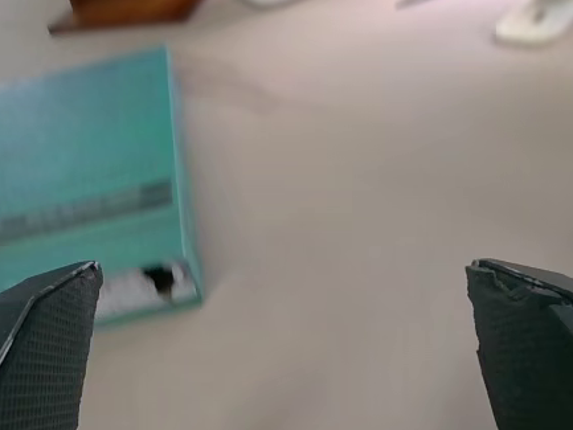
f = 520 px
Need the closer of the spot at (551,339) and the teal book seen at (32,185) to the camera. The spot at (551,339).
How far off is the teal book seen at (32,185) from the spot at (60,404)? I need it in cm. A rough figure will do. 21 cm or so.
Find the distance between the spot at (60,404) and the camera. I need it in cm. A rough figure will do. 7 cm.
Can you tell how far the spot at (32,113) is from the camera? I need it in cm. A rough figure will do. Roughly 31 cm.
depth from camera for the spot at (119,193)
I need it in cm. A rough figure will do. Roughly 24 cm.
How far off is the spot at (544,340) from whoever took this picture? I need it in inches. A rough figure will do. Depth: 3 in.
